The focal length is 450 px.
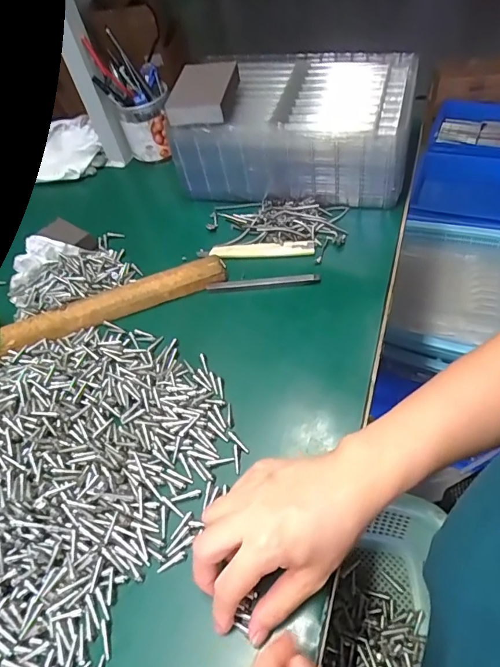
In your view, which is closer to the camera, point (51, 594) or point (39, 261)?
point (51, 594)

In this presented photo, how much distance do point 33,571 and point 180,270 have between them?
1.024ft

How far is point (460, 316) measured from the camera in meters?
0.743

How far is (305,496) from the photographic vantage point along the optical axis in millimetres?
292

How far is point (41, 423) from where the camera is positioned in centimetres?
40.0

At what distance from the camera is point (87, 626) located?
0.316m

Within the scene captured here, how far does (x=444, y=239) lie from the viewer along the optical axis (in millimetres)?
868

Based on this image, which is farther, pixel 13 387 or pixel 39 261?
pixel 39 261

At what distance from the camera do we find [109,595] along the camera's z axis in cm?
32.6

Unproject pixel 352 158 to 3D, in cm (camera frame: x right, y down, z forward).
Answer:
(11.3, -19.2, 49.0)

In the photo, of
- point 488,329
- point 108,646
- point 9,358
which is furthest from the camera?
point 488,329

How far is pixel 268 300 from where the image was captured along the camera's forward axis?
1.586 feet

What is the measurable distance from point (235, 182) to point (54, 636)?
48.2 cm

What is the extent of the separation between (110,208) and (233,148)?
282 mm

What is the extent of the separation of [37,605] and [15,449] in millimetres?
122

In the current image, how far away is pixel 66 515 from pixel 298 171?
0.426 metres

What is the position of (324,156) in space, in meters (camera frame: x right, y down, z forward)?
(0.083, -0.198, 0.499)

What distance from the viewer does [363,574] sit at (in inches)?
16.94

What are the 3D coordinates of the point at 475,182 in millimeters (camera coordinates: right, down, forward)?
(716, -479, 1415)

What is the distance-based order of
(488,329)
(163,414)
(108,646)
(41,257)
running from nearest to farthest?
(108,646) → (163,414) → (41,257) → (488,329)

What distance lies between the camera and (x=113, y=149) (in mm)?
658

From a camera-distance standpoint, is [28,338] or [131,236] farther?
[131,236]

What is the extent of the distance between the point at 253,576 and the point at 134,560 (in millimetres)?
110
